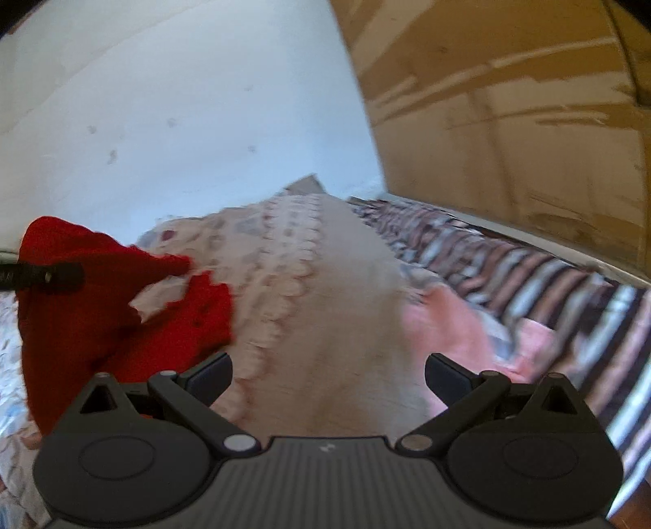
the surface at (439,292) range from camera = 0.3 metres.
the surface at (290,136) behind the surface at (356,401) (depth) = 1.2 metres.
Distance (the surface at (261,92), the surface at (356,171)) = 0.6 metres.
camera range to the surface at (196,151) = 1.3 metres.
the surface at (356,171) depth (from camera) = 1.4 metres.
depth of the surface at (261,92) = 1.2 metres.
